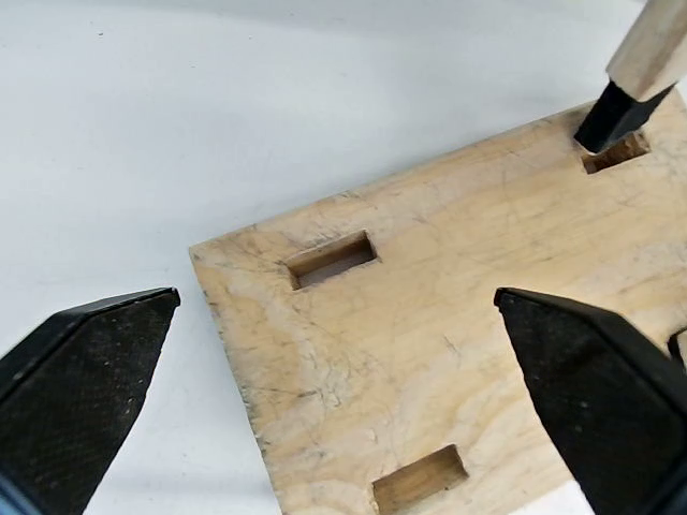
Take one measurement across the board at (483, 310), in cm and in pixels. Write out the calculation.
Actual size ≈ 13.3 cm
Opposite edges: (429, 163), (549, 490)
Size in pixels = √((549 − 429)² + (490 − 163)²) = 348 px
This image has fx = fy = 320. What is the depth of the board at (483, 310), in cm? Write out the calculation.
Distance = focal length × actual size / size in pixels = 320 × 13.3 / 348 = 12.2 cm
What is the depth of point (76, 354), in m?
0.062
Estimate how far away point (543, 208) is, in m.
0.138
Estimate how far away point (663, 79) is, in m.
0.108
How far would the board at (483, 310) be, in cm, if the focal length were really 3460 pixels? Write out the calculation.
Distance = focal length × actual size / size in pixels = 3460 × 13.3 / 348 = 132.2 cm
